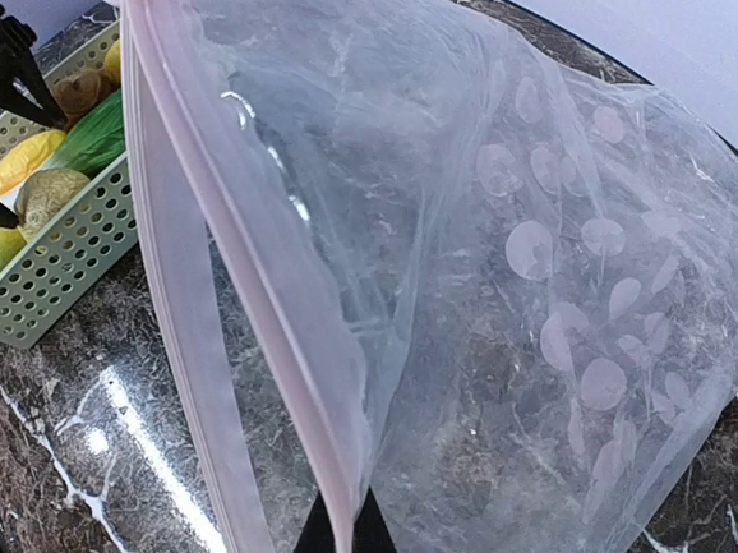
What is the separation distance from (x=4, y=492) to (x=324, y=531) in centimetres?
35.8

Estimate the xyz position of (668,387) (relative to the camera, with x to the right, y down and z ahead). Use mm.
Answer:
(199, 73, 237)

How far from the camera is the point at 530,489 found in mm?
225

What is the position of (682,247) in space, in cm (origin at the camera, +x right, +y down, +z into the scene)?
(23.6, -2.1, 27.1)

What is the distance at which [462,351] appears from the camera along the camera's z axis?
26.2cm

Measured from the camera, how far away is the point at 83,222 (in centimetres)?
25.3

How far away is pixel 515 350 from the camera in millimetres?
259

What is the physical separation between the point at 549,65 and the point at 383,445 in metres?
0.349

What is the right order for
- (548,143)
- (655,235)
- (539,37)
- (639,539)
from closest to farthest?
(639,539), (655,235), (548,143), (539,37)

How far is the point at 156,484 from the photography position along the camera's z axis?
0.791ft

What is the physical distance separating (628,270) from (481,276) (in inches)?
4.22

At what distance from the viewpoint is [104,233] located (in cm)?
27.5

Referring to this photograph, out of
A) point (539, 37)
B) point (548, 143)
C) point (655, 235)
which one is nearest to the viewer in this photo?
point (655, 235)

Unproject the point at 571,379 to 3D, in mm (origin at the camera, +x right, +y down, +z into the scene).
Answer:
(126, 64, 248)

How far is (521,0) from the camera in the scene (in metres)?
0.416

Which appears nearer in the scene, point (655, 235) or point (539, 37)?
point (655, 235)

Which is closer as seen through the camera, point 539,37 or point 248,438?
point 248,438

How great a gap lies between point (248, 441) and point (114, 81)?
0.330m

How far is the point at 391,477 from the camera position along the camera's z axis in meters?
0.236

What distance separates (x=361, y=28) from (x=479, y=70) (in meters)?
0.114

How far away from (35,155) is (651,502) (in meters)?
0.556

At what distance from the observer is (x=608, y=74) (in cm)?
35.0

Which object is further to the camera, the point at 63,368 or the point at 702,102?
the point at 702,102
